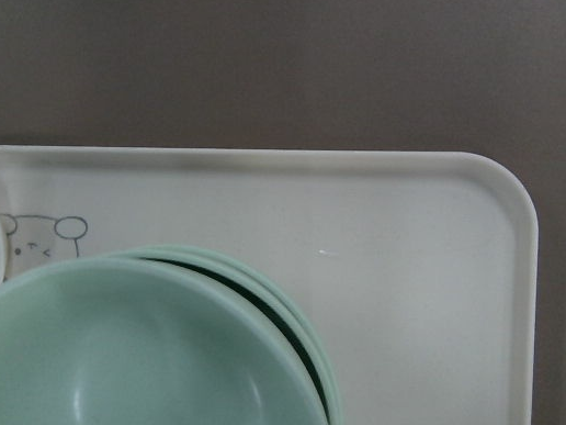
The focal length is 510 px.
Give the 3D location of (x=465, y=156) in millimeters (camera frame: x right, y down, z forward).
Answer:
(82, -25, 226)

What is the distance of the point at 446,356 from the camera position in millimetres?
234

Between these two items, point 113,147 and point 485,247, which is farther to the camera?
point 113,147

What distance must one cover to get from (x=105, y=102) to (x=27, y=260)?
0.094 metres

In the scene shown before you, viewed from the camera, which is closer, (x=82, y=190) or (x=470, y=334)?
(x=470, y=334)

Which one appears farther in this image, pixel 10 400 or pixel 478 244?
pixel 478 244

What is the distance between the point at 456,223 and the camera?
0.761ft

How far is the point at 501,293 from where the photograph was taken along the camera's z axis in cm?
22.9

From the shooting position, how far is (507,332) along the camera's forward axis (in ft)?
0.751

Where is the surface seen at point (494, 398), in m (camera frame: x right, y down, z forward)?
(0.096, 0.084, 0.230)

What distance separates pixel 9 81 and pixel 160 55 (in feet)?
0.289

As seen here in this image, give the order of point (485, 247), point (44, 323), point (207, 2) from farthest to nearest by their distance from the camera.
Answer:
1. point (207, 2)
2. point (485, 247)
3. point (44, 323)

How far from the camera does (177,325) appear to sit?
7.74 inches

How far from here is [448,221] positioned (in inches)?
9.16

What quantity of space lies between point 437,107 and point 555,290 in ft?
0.322

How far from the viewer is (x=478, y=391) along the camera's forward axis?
0.231 metres

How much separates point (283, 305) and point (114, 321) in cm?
8.2

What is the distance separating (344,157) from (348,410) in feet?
0.393

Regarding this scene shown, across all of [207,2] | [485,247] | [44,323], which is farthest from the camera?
[207,2]

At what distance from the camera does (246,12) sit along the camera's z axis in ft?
0.822

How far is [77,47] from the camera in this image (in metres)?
0.268

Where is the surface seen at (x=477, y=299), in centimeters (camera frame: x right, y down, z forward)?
(8.9, 3.9, 23.1)

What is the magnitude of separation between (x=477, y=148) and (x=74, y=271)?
0.179 m
